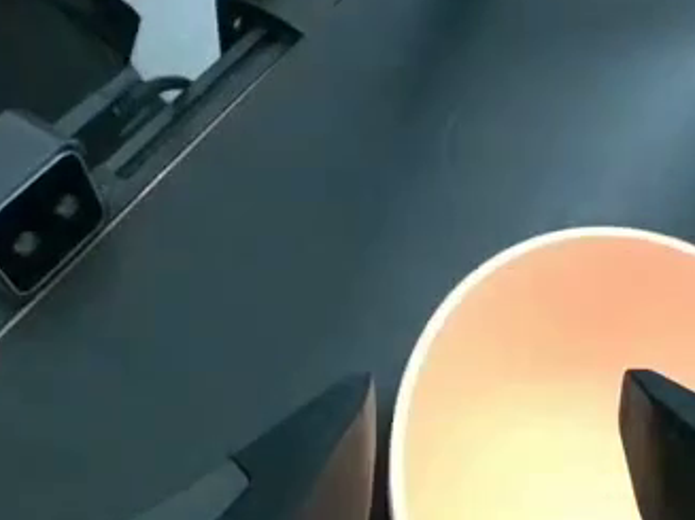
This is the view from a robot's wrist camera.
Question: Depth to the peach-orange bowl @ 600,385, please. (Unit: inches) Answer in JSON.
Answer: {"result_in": 9.1}

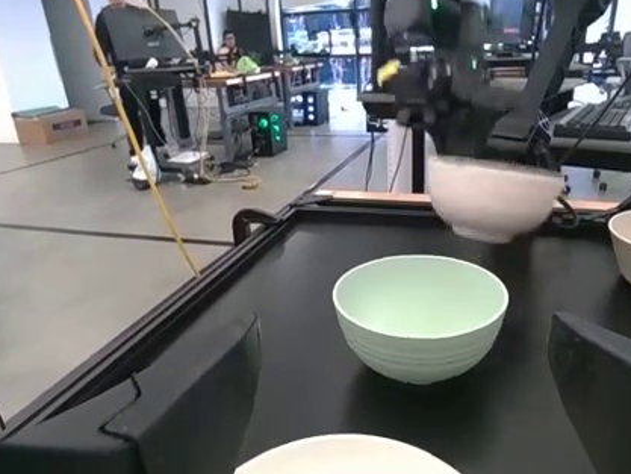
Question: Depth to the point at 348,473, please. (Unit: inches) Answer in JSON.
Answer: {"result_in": 10.5}

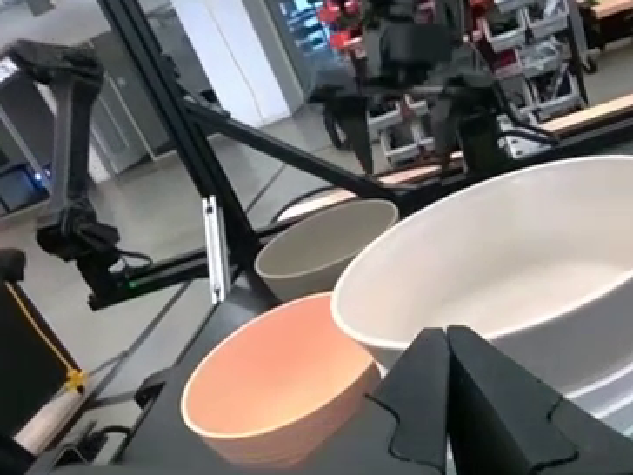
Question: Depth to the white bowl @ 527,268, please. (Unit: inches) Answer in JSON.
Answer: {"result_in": 12.6}

